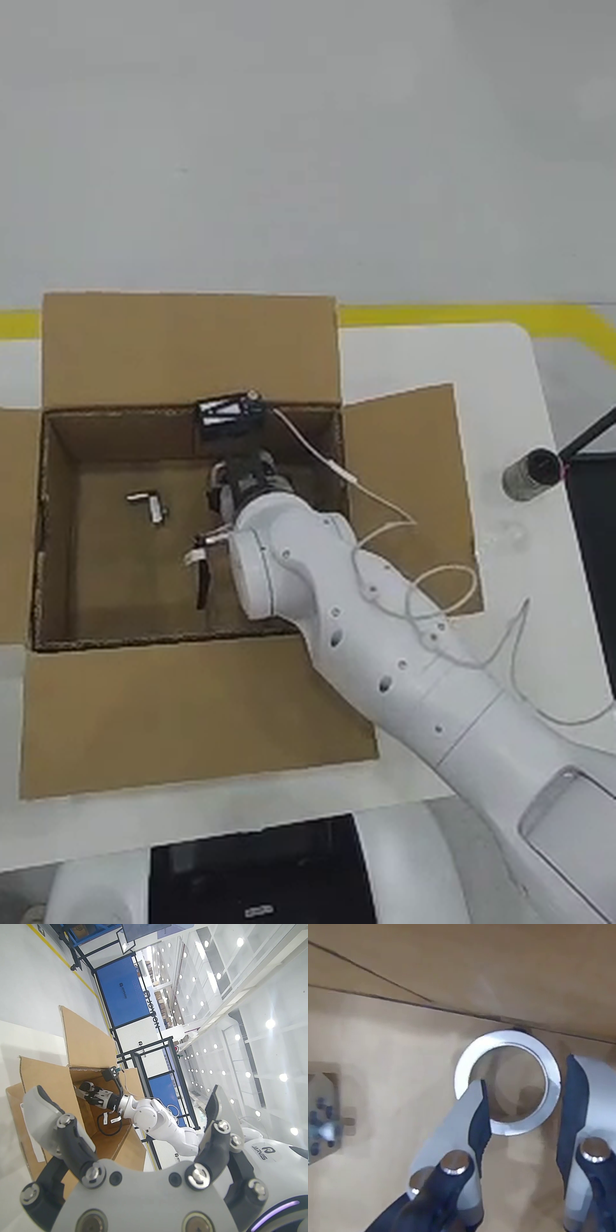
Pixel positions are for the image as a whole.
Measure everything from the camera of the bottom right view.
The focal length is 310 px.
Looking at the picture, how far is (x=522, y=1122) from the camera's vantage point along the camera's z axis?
0.484ft

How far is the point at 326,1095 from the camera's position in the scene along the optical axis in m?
0.171

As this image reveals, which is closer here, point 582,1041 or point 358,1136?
point 582,1041

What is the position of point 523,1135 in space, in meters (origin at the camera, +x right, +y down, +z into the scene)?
(0.030, 0.030, 0.157)

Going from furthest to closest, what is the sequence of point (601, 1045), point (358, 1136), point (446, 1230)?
point (358, 1136) → point (601, 1045) → point (446, 1230)

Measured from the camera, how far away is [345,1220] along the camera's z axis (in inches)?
7.35

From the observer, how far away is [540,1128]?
0.154 meters

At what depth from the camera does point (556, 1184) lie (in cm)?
15.5

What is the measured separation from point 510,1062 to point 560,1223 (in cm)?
9.2

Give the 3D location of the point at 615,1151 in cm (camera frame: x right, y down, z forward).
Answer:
(4.2, 2.1, 8.0)

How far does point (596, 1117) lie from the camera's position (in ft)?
0.276

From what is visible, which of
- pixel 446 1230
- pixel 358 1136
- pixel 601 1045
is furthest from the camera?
pixel 358 1136

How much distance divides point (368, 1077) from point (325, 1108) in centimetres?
2.5

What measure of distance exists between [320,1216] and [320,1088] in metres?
0.078

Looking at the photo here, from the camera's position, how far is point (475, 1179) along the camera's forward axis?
88 millimetres

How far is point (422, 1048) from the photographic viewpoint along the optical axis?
16.4 cm

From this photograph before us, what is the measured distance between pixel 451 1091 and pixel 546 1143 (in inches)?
2.20

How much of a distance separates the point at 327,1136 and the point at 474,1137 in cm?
9.0

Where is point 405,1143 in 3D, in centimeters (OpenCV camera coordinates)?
(-3.0, 3.5, 17.3)

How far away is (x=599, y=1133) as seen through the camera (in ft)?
0.270

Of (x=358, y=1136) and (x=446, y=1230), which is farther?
(x=358, y=1136)

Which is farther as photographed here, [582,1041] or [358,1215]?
[358,1215]

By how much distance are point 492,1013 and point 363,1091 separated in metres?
0.083
